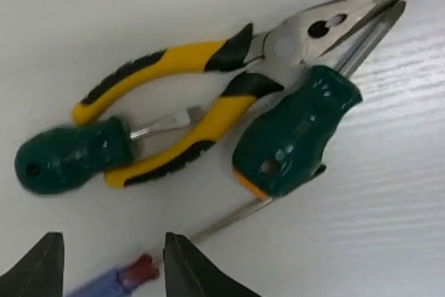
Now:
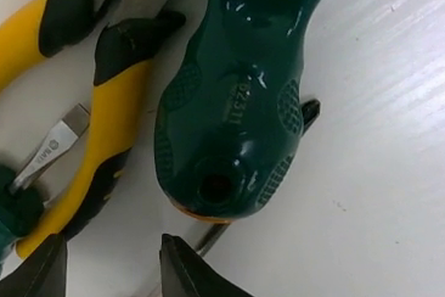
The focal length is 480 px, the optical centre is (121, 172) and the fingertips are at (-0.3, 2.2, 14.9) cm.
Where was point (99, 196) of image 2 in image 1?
[182, 161]
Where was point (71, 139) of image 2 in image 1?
[186, 122]
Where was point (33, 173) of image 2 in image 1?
[151, 131]
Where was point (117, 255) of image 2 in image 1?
[169, 204]
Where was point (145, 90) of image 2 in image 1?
[245, 112]
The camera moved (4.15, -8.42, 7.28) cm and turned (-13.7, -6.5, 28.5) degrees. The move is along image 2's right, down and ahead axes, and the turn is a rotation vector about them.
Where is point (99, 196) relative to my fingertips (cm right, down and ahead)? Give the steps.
Same point in image 1: (182, 161)
Lens distortion: small
Without the rotation = (182, 161) rotated by (13.7, 6.5, -28.5) degrees = (197, 3)
Disparity in y = 3 - 196 = -193 px
Pixels from centre = 3 - 172 = -169 px
Depth = (focal length · move down - pixels from centre · move ahead) / disparity = (480 · (-8.42) - (-169) · 7.28) / (-193) = (-4041.6 - (-1230.32)) / (-193) = -2811.28 / (-193) = 14.6 cm
Right of the camera = (x - centre x) · depth / focal length = (99 - 121) · 14.6 / 480 = -0.7 cm
Down from the camera = (y - centre y) · depth / focal length = (196 - 172) · 14.6 / 480 = 0.7 cm
Offset = (right, down, depth) - fingertips = (-0.7, 0.7, 14.6) - (-0.3, 2.2, 14.9) = (-0.4, -1.5, -0.3) cm
Between the fingers? maybe
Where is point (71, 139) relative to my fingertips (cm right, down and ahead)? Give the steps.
Same point in image 1: (186, 122)
Lens distortion: small
Without the rotation = (186, 122) rotated by (13.7, 6.5, -28.5) degrees = (182, -39)
Disparity in y = -39 - 139 = -178 px
Pixels from centre = -39 - 172 = -211 px
Depth = (focal length · move down - pixels from centre · move ahead) / disparity = (480 · (-8.42) - (-211) · 7.28) / (-178) = (-4041.6 - (-1536.08)) / (-178) = -2505.52 / (-178) = 14.1 cm
Right of the camera = (x - centre x) · depth / focal length = (71 - 121) · 14.1 / 480 = -1.5 cm
Down from the camera = (y - centre y) · depth / focal length = (139 - 172) · 14.1 / 480 = -1.0 cm
Offset = (right, down, depth) - fingertips = (-1.5, -1.0, 14.1) - (-0.3, 2.2, 14.9) = (-1.2, -3.2, -0.8) cm
Between the fingers? no
